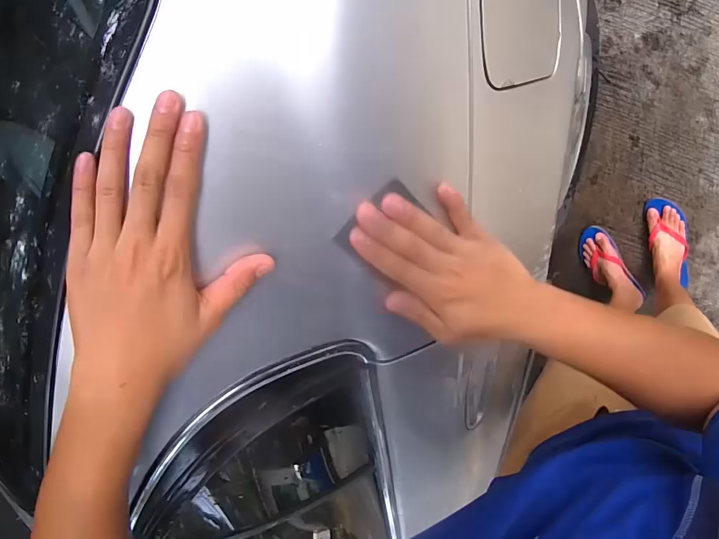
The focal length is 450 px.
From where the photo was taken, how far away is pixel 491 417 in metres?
0.838

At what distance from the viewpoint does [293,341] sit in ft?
1.222

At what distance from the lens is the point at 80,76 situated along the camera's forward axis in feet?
0.798

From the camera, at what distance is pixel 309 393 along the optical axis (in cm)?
42.3

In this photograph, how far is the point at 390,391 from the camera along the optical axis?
47.2cm

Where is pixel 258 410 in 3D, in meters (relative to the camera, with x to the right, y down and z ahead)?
(-0.092, 0.127, 0.384)

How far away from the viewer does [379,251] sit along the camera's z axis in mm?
345

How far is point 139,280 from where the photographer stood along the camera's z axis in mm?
251

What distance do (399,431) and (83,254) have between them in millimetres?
412

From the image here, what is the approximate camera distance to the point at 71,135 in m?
0.251

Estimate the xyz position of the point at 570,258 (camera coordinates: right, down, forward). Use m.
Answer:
(0.624, -0.028, 1.227)

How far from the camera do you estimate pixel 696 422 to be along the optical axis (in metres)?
0.288

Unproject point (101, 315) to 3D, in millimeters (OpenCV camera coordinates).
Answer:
(-158, 29, 240)
